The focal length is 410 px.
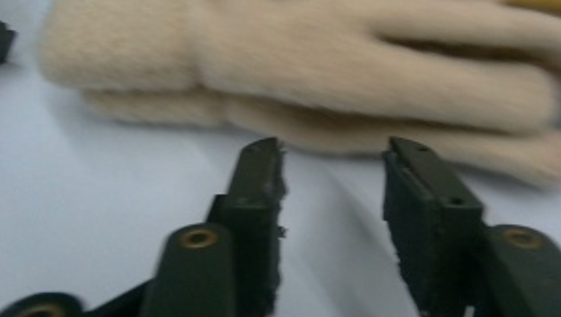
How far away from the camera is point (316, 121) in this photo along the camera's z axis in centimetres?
12.7

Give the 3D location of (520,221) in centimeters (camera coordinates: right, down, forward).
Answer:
(7.4, 1.9, 12.3)

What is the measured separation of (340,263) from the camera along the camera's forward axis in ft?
0.386

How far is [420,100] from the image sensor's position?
10.7cm

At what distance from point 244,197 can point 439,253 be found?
3.5cm

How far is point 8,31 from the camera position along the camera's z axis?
0.155m

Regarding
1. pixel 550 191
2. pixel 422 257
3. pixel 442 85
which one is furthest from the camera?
pixel 550 191

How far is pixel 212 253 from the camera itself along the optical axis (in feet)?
0.214

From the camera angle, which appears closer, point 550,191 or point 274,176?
point 274,176

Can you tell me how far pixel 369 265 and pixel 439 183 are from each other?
0.049 metres

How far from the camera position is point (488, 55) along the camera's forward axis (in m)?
0.116

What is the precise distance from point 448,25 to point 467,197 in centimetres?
5.8

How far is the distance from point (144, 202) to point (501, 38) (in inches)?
4.59

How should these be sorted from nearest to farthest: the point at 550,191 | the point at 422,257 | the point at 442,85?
the point at 422,257
the point at 442,85
the point at 550,191

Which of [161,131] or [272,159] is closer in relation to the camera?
[272,159]

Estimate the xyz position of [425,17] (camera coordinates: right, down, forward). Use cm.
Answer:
(3.9, -3.8, 10.7)

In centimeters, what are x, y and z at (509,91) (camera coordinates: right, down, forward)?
(6.3, -1.8, 10.9)

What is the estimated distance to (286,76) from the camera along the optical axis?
10.7 centimetres

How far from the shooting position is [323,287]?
4.50 inches

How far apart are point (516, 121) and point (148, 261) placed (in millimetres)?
113

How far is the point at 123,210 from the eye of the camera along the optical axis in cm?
13.1

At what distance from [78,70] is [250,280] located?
0.285ft

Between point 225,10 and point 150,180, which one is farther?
point 150,180
